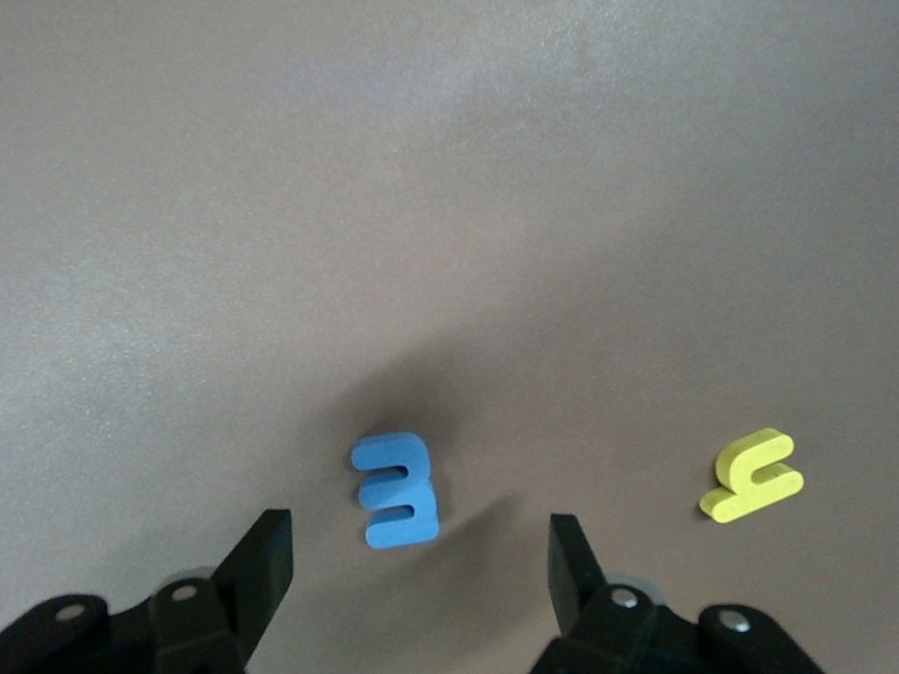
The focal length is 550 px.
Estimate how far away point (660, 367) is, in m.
0.180
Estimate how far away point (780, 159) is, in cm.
17.0
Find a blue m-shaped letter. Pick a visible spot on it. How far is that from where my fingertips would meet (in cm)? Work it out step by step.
Where the fingertips would meet: at (419, 548), depth ≈ 16.4 cm
Blue m-shaped letter: at (398, 492), depth ≈ 17.4 cm
Forward = object depth − fingertip depth = 17.4 − 16.4 = 1.0 cm
Right of the fingertips ≈ -0.7 cm
Down from the fingertips ≈ -1.5 cm
Distance = √(forward² + right² + down²) = √(1.0² + (-0.7)² + (-1.5)²) = 1.9 cm
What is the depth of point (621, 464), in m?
0.186
